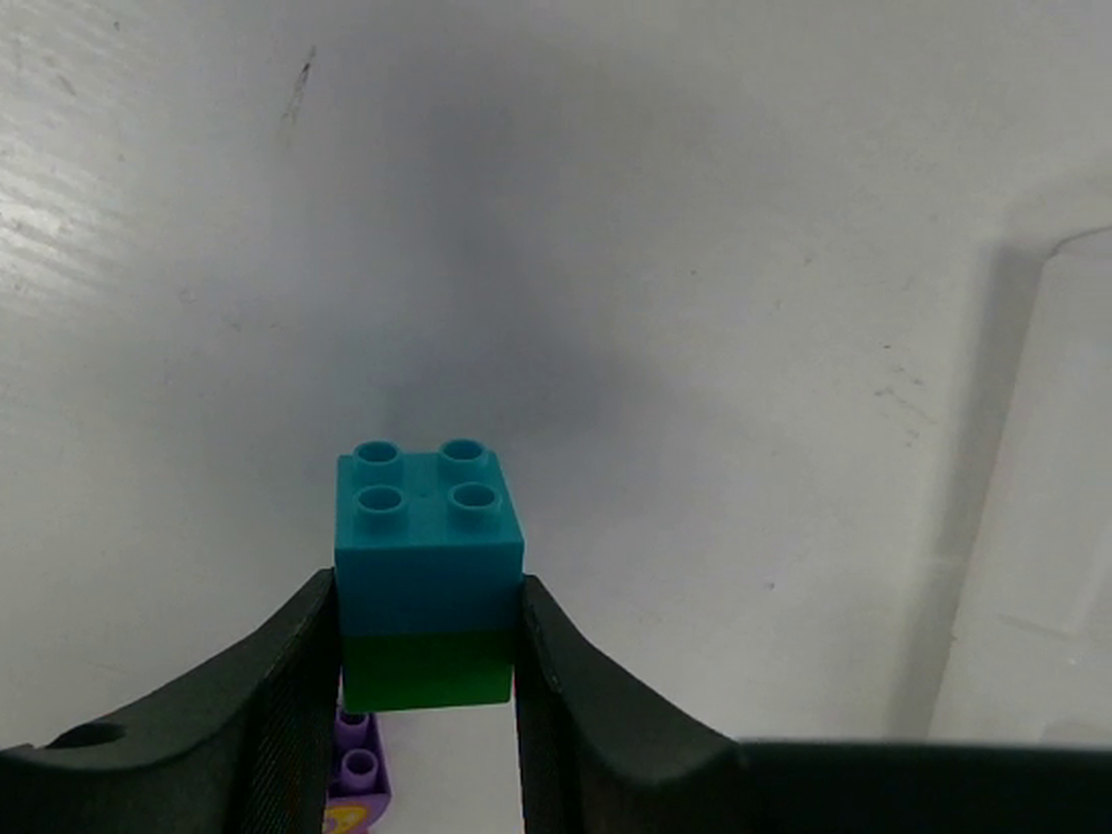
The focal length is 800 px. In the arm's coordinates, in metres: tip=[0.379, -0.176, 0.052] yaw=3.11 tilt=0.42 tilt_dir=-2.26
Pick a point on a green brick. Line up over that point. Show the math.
Green brick: pixel (393, 673)
Going straight down, the gripper lands at: (429, 585)
Offset right in the picture ~ -0.010 m
Offset up in the picture ~ -0.009 m
Picture right, in the arm's axes = (cos(yaw), sin(yaw)) = (cos(3.11), sin(3.11)) = (-1.000, 0.032)
Picture up, in the arm's axes = (-sin(yaw), cos(yaw)) = (-0.032, -1.000)
Move = offset right * picture right + offset up * picture up = -0.010 * (-1.000, 0.032) + (-0.009) * (-0.032, -1.000) = (0.010, 0.009) m
Goal = tip + move = (0.379, -0.176) + (0.010, 0.009) = (0.389, -0.167) m
Distance to move = sqrt(0.010**2 + 0.009**2) = 0.013 m
Lined up before the move (within 0.02 m)? 0.013 < 0.02, so yes
